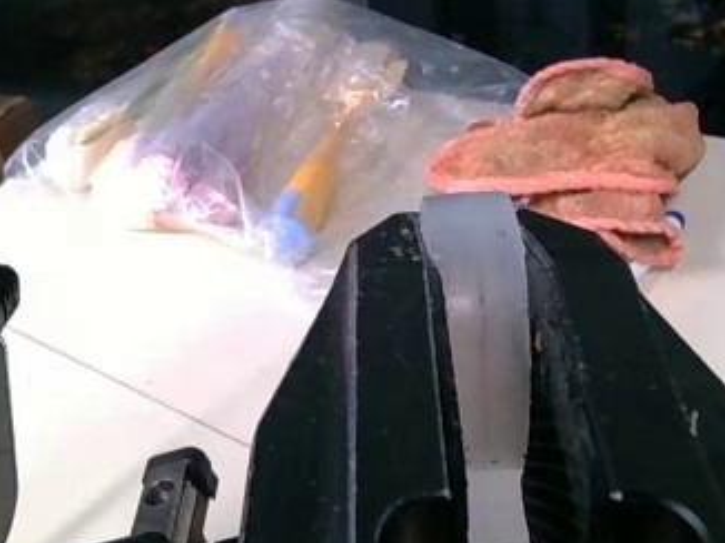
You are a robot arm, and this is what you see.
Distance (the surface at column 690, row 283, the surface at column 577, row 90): 16 cm
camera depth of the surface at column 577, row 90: 58 cm
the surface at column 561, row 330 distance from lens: 7 cm
